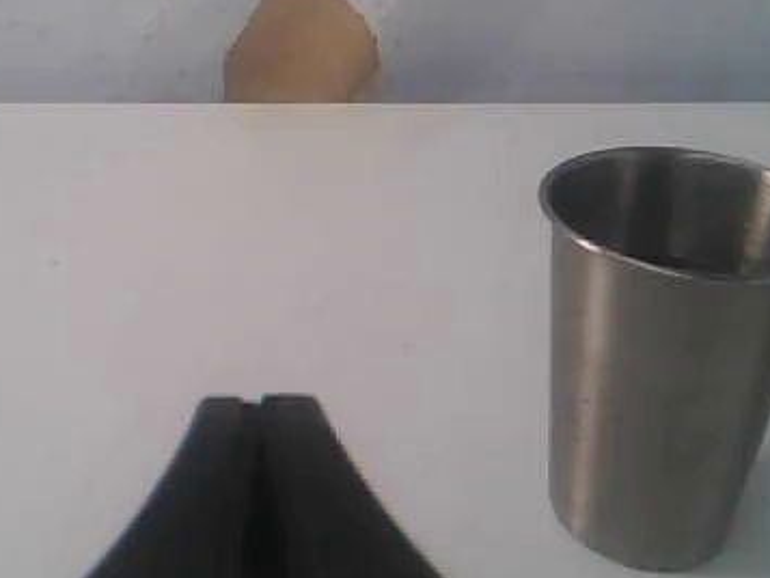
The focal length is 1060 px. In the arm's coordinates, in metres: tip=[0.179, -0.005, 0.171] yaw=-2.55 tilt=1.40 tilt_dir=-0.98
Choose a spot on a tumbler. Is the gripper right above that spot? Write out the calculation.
Tumbler: at (682, 350)
Spot straight below the gripper: below the image
Gap right in the image ≈ 0.127 m
Gap up in the image ≈ 0.155 m
Image right, in the arm's axes = (cos(yaw), sin(yaw)) = (cos(-2.55), sin(-2.55)) = (-0.830, -0.558)
Image up, in the arm's axes = (-sin(yaw), cos(yaw)) = (0.558, -0.830)
Move = gap right × image right + gap up × image up = 0.127 × (-0.830, -0.558) + 0.155 × (0.558, -0.830) = (-0.019, -0.200) m
Target = tip + move = (0.179, -0.005) + (-0.019, -0.200) = (0.160, -0.205) m
Distance to move = √((-0.019)² + (-0.200)²) = 0.201 m
Lined up (within 0.02 m)? 0.201 ≥ 0.02, so no
